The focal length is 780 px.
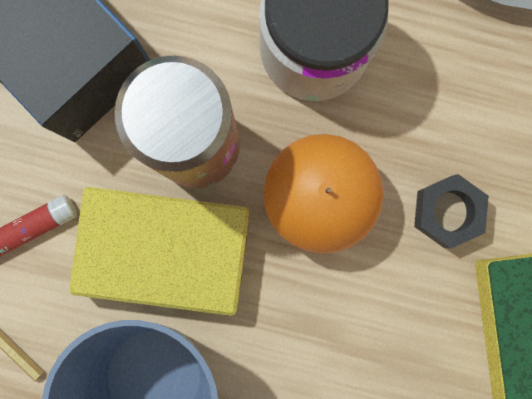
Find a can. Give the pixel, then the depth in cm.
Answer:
(179, 120), 34.9 cm

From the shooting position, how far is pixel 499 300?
1.461ft

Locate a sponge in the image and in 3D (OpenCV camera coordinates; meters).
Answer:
[160, 251], at (-0.061, 0.030, 0.449)

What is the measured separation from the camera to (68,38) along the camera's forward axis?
0.411 meters

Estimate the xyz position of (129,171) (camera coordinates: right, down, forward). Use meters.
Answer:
(-0.084, -0.017, 0.482)

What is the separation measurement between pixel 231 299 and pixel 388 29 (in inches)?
7.63

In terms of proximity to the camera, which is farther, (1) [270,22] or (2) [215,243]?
(2) [215,243]

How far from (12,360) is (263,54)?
23.7cm

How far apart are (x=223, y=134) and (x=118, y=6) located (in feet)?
0.587

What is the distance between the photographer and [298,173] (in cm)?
42.3

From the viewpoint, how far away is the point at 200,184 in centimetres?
45.3

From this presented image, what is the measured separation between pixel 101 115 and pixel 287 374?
0.195 metres

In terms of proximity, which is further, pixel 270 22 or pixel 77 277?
pixel 77 277

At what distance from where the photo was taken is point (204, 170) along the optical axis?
0.381 meters

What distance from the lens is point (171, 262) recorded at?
1.474 feet

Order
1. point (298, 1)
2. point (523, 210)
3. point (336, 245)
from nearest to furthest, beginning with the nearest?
point (298, 1) → point (336, 245) → point (523, 210)

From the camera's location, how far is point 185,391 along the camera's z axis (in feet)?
1.550

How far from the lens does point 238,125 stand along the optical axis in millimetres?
484

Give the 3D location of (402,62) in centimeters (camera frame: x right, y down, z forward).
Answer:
(8.5, -8.5, 48.6)
